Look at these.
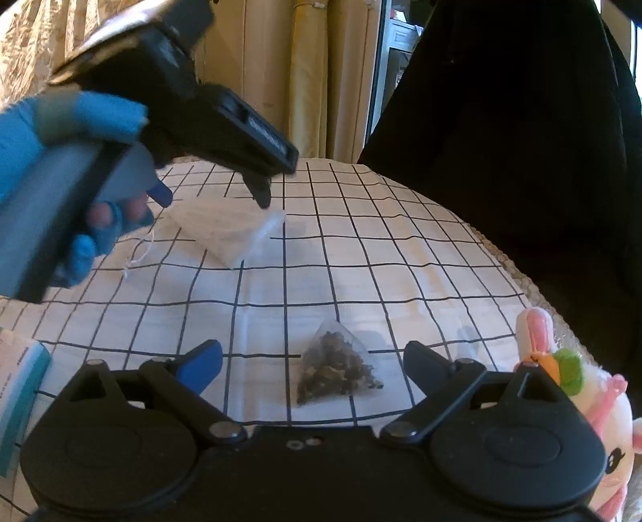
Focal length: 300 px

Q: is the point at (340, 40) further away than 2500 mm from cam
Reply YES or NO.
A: NO
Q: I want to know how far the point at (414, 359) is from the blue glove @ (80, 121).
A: 150 mm
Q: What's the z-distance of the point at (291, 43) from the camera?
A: 1132 mm
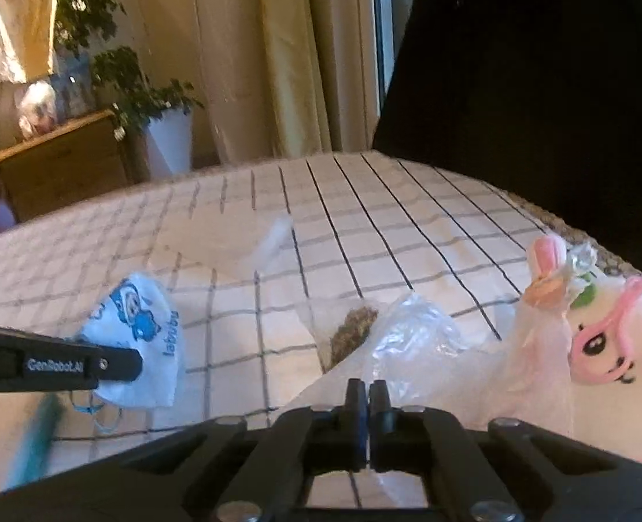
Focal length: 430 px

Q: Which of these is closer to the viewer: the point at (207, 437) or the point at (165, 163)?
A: The point at (207, 437)
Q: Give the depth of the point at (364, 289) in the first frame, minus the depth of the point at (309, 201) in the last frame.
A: -229 mm
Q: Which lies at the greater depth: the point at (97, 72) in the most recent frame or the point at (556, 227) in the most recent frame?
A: The point at (97, 72) in the most recent frame
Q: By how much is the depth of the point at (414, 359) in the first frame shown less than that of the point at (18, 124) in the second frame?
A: 1306 mm
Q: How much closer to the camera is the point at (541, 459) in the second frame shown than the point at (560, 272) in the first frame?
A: 191 mm
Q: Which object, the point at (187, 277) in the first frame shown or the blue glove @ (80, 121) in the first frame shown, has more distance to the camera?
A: The point at (187, 277) in the first frame shown
